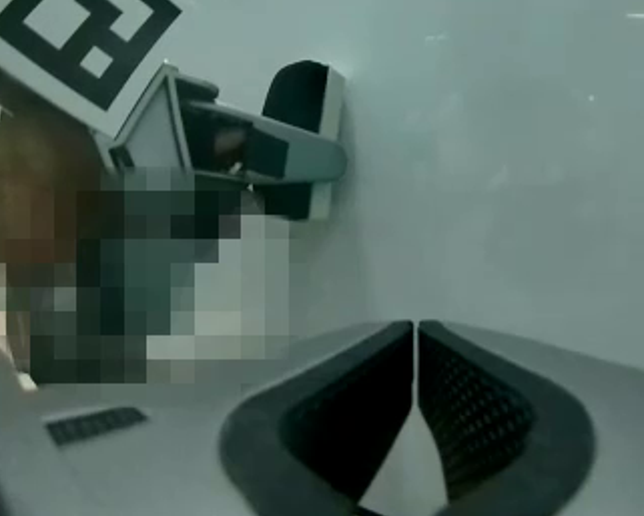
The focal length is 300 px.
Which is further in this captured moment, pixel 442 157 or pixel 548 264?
pixel 442 157

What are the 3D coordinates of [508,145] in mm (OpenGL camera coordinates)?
(103, 59, -138)

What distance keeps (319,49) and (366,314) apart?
0.694 ft

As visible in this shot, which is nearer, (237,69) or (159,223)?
(159,223)

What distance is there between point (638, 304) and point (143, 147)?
9.62 inches

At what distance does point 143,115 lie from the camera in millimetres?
106

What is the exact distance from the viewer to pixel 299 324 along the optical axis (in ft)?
0.886

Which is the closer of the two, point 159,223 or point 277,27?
point 159,223

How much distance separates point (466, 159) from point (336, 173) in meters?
0.082

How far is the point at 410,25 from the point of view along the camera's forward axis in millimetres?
160

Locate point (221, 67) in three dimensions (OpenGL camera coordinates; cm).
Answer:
(-12.5, 20.4, -30.4)

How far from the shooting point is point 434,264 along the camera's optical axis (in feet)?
0.601

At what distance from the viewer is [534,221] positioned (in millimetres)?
139

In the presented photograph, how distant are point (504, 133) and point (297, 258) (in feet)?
0.603

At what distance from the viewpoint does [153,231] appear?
129mm

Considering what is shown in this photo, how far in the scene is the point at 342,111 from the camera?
0.681ft

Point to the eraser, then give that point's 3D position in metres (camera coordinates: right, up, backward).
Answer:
(297, 93), at (-0.021, 0.109, -0.190)

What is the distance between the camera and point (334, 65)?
0.206 metres
